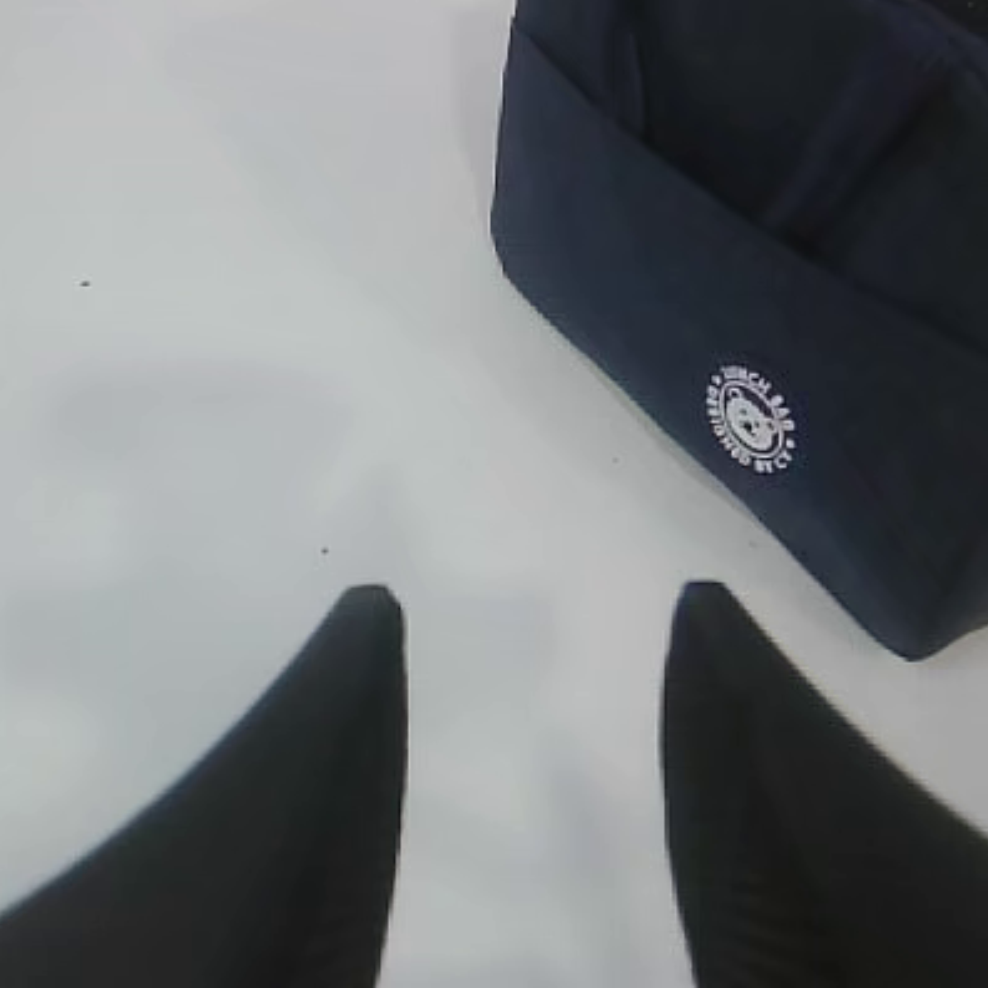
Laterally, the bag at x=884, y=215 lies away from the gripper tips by 0.089 meters right.
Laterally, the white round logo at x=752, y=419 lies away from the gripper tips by 0.068 meters right.
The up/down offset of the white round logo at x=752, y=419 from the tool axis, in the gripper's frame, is 0.077 meters down.
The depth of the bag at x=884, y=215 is 0.305 meters.
